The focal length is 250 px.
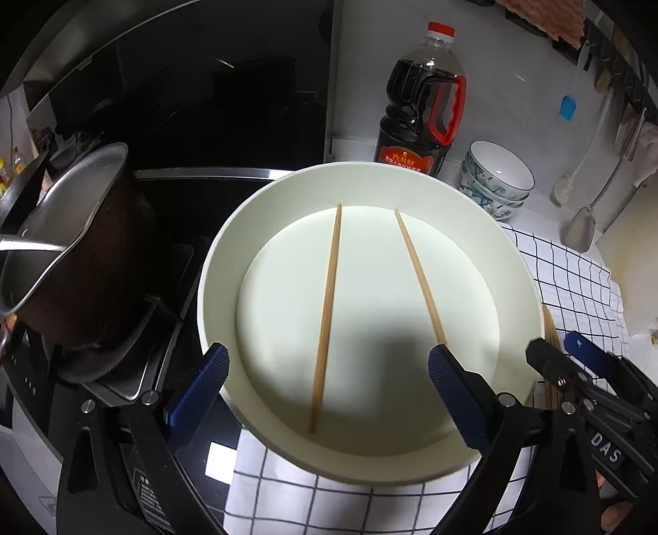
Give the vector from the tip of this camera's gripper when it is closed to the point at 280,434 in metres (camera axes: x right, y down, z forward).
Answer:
(-0.030, 0.065, 0.003)

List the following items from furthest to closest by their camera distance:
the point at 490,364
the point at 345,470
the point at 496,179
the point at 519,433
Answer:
1. the point at 496,179
2. the point at 490,364
3. the point at 345,470
4. the point at 519,433

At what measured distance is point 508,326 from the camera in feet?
0.655

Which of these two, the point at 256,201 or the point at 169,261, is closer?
the point at 256,201

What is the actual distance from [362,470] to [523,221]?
47.8cm

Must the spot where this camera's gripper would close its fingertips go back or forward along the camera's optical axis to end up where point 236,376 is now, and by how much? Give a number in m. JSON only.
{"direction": "forward", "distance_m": 0.028}

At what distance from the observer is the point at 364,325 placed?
212mm

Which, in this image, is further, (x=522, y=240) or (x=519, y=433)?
(x=522, y=240)

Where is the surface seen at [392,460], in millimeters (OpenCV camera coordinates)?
(44, 130, 139)

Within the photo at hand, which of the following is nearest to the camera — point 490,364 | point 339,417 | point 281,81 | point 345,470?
point 345,470

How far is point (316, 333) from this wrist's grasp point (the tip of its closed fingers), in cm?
7.6

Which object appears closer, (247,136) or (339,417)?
(339,417)

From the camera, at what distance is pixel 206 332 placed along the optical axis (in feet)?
0.471

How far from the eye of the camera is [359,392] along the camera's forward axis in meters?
0.180

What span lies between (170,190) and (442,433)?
1.569 ft

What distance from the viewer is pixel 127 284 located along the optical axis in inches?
5.90

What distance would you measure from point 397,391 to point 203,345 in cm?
14.8

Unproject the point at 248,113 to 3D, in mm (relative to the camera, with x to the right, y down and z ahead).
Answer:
(-109, -218, 278)

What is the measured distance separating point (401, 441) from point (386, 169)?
262 millimetres

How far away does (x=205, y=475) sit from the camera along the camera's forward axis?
142mm

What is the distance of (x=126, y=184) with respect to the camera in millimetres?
135

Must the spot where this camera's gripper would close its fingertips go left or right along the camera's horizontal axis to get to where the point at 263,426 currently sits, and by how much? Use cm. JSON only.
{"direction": "left", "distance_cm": 3.8}

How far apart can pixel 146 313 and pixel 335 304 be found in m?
0.170

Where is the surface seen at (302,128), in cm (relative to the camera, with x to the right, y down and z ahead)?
(-3.6, -19.4, 29.3)

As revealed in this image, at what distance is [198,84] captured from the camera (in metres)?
0.236

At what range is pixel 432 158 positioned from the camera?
273 mm

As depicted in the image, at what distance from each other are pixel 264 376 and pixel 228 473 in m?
0.095
